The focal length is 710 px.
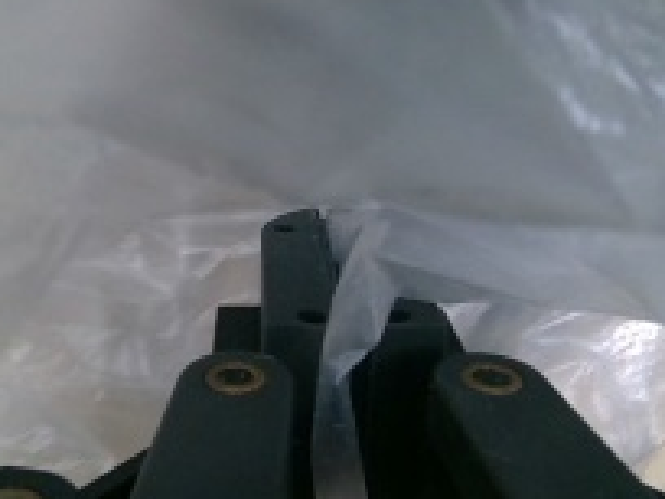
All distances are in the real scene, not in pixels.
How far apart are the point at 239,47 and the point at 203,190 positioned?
1.05 inches

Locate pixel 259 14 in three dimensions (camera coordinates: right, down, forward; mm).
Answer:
(-13, -42, 126)

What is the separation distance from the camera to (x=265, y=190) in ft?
0.399

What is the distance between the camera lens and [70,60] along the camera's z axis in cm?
11.2

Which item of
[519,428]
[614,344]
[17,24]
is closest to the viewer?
[519,428]

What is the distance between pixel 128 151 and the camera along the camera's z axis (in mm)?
115

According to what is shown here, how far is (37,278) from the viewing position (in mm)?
108

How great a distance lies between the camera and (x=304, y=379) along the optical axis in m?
0.084

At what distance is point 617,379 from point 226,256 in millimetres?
72

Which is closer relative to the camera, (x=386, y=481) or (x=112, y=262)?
(x=386, y=481)

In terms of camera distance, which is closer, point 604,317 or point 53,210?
point 53,210

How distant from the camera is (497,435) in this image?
0.068 meters

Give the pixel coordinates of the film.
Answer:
[73, 76]

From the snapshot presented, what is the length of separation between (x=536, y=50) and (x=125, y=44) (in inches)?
2.88

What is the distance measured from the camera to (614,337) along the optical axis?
5.10 inches

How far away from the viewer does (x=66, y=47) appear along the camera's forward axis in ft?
0.367

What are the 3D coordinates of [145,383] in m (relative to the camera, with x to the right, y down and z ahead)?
(-0.030, 0.021, 0.111)

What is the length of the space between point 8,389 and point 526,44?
0.352ft
